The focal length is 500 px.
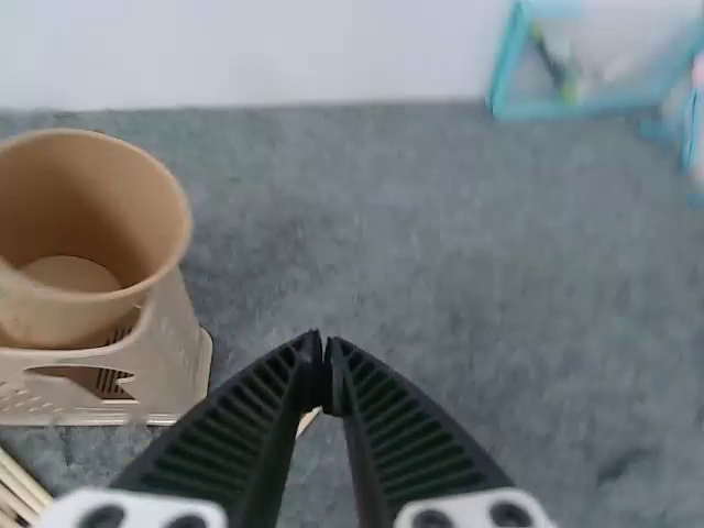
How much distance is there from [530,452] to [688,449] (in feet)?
0.374

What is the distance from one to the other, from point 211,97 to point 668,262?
452mm

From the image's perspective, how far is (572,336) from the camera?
0.379 metres

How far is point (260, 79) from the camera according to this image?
0.506m

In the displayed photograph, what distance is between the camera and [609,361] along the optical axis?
38.4 centimetres

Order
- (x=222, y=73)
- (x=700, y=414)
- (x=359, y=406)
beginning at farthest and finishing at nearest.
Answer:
(x=222, y=73), (x=700, y=414), (x=359, y=406)

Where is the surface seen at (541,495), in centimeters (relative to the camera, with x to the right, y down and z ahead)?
(12.6, 15.4, 32.6)

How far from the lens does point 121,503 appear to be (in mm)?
73

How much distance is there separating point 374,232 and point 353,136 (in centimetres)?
10.5

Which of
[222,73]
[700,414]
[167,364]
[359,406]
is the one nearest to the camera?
[359,406]

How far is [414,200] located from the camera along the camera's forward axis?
0.436 metres

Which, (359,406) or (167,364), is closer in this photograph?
(359,406)

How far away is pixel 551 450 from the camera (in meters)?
0.339

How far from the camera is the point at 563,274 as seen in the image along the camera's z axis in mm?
423

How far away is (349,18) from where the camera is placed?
18.78 inches

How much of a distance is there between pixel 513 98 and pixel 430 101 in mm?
109

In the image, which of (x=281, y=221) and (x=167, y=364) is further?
(x=281, y=221)

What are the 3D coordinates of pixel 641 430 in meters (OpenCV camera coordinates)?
(0.205, 0.119, 0.347)

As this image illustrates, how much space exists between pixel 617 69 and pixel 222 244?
0.474 m

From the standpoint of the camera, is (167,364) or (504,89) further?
(504,89)

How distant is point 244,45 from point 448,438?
1.512ft

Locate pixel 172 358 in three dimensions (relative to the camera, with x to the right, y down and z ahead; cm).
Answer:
(-9.4, 5.4, 27.0)

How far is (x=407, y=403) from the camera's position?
0.102m
